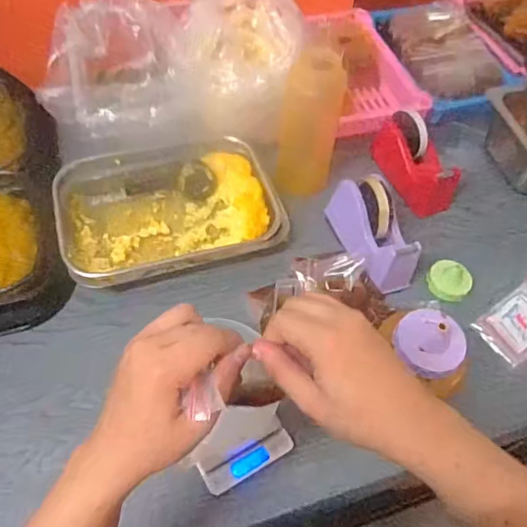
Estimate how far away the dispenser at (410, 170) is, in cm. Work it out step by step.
Edges: (385, 122), (448, 208)
True span ≈ 16.5 cm
Apparent span = sqrt((448 - 385)^2 + (208 - 122)^2) = 107 px
Focal length ≈ 510 px
Distance from the camera = focal length * true span / apparent span = 510 * 16.5 / 107 = 78.6 cm
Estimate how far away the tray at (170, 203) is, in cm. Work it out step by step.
Edges: (56, 233), (272, 185)
True span ≈ 31.7 cm
Apparent span = sqrt((272 - 56)^2 + (233 - 185)^2) = 221 px
Distance from the camera = focal length * true span / apparent span = 510 * 31.7 / 221 = 73.2 cm
